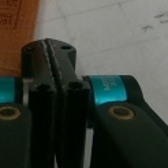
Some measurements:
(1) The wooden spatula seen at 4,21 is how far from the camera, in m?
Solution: 0.12 meters
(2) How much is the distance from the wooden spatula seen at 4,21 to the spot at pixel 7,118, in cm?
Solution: 6 centimeters
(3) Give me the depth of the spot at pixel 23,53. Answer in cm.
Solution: 10 centimeters
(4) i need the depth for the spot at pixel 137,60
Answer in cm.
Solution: 12 centimeters
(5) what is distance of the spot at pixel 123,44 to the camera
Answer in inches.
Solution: 5 inches
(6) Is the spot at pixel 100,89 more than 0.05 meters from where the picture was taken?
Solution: Yes
